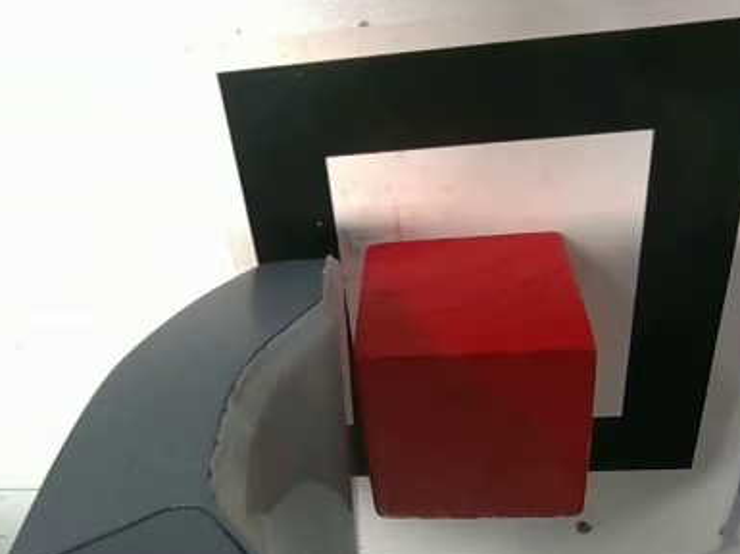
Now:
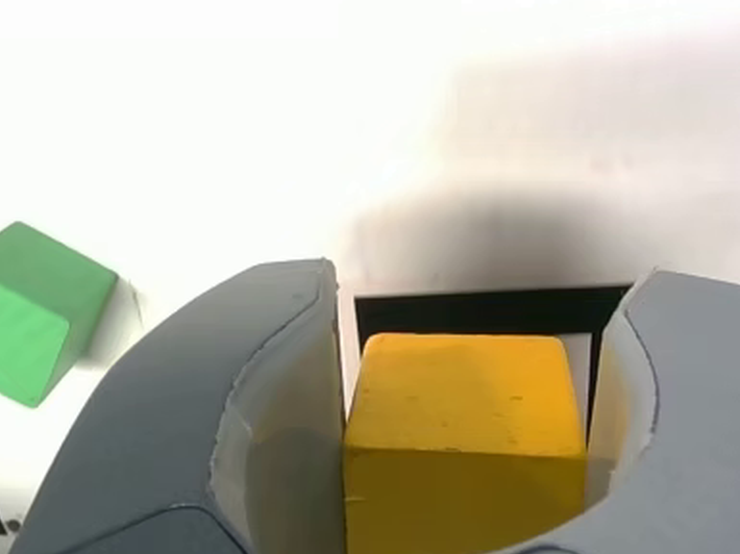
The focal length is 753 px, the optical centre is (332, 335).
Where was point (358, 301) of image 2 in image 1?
[226, 80]
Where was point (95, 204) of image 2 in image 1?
out of view
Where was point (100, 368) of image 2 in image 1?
out of view
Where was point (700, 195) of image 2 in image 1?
out of view
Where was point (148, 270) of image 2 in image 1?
out of view
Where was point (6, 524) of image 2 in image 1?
out of view
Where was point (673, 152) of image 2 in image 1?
out of view
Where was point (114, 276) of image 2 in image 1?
out of view
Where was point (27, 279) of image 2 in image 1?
out of view
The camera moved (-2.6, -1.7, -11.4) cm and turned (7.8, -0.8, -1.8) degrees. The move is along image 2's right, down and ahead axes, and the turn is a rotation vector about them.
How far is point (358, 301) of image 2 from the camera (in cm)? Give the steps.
In image 1: (226, 80)
Lens distortion: small
With the camera's turn undone = (226, 80) rotated by (-7.8, 0.8, 1.8) degrees = (246, 187)
Parallax in y = 187 − 301 = -114 px
Pixels from centre = 187 − 335 = -148 px
Depth = (focal length × move down − pixels from centre × move ahead) / parallax = (753 × (-1.7) − (-148) × (-11.4)) / (-114) = (-1280.1 − 1687.2) / (-114) = -2967.3 / (-114) = 26.0 cm
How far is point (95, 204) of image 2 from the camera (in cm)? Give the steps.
In image 1: out of view, so can't triangulate
Depth ≈ 25.6 cm
